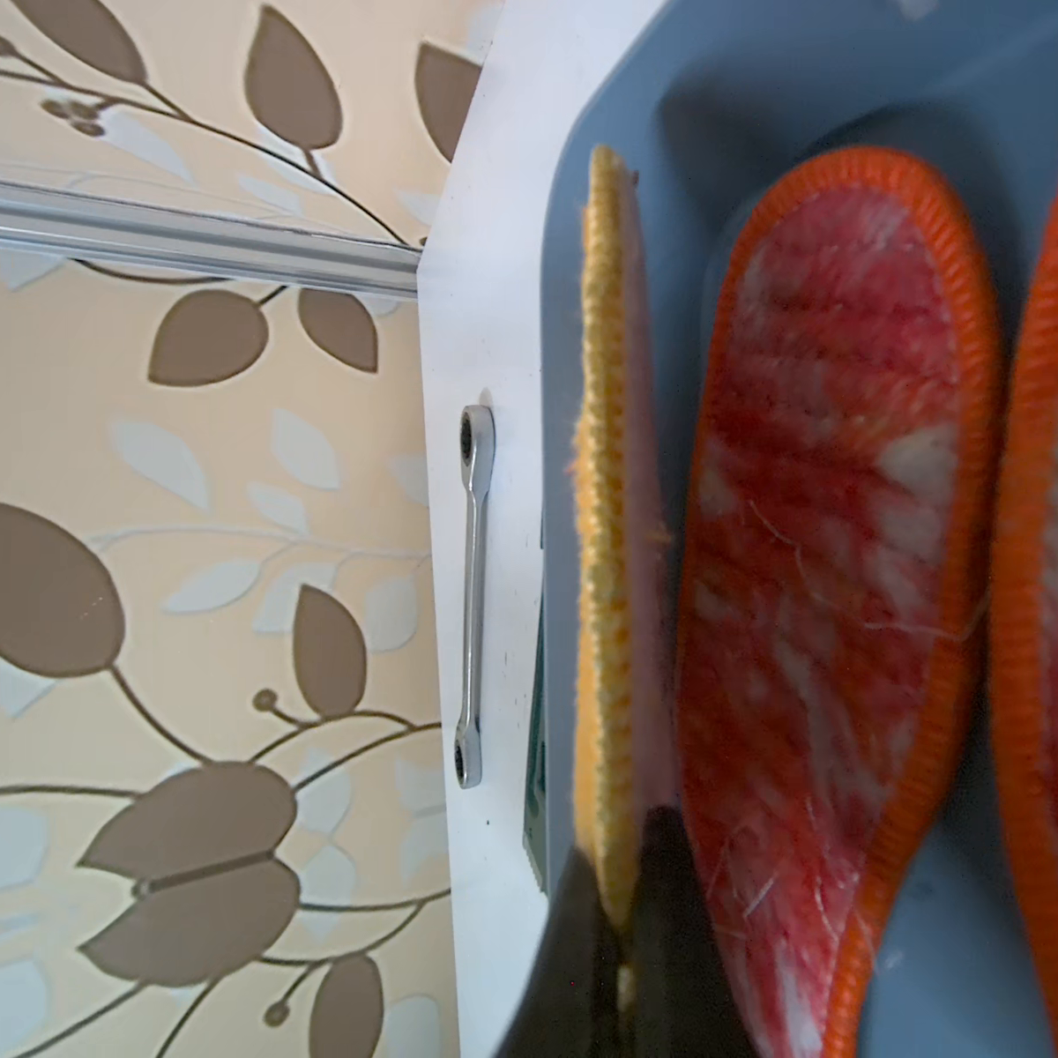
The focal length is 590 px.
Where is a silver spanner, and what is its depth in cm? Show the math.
Position in the image: (472, 595)
Edges: (471, 787), (478, 404)
Size in pixels = √((478 − 471)² + (787 − 404)²) = 383 px
True size ≈ 21.4 cm
Depth = focal length × true size ÷ size in pixels = 590 × 21.4 ÷ 383 = 33.0 cm
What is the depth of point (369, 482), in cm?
53.4
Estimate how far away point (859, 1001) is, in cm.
10.4
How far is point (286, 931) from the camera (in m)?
0.481
